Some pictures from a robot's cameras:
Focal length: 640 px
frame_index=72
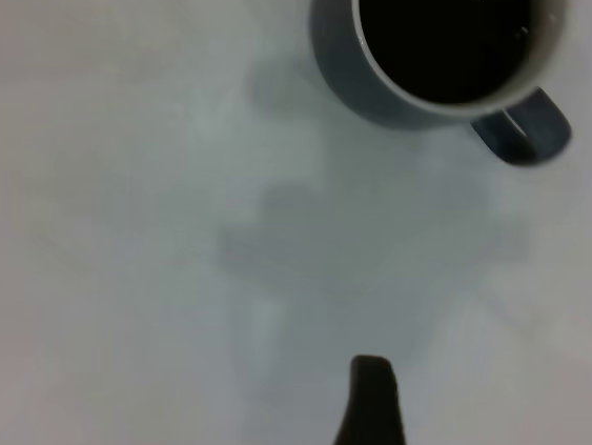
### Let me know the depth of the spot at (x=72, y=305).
By my estimate, the spot at (x=72, y=305) is 318 mm from the camera.

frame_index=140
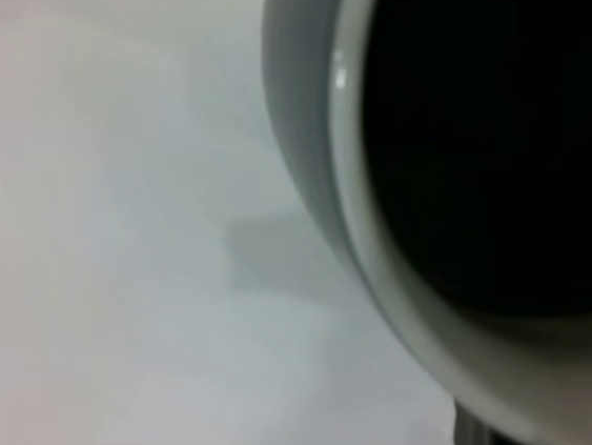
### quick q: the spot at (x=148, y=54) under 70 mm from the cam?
Nope.

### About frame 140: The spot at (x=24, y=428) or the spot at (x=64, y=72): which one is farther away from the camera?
Ranking the spot at (x=24, y=428) and the spot at (x=64, y=72) by depth, the farther comes out as the spot at (x=24, y=428).

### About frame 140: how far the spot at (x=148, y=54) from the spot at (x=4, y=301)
From the spot at (x=148, y=54) to the spot at (x=4, y=301) it is 86 mm.

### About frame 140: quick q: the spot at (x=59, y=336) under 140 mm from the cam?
Nope.

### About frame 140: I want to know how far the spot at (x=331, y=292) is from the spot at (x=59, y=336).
The segment joining the spot at (x=331, y=292) and the spot at (x=59, y=336) has a length of 82 mm.

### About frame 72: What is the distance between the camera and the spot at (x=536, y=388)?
The spot at (x=536, y=388) appears at a camera distance of 354 mm.

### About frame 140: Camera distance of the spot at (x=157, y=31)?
By my estimate, the spot at (x=157, y=31) is 155 mm from the camera.

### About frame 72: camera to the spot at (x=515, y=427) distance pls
Measured from the camera, the spot at (x=515, y=427) is 356 mm away.

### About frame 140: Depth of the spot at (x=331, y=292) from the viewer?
The depth of the spot at (x=331, y=292) is 184 mm.

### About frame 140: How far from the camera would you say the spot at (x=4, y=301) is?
The spot at (x=4, y=301) is at a depth of 186 mm.

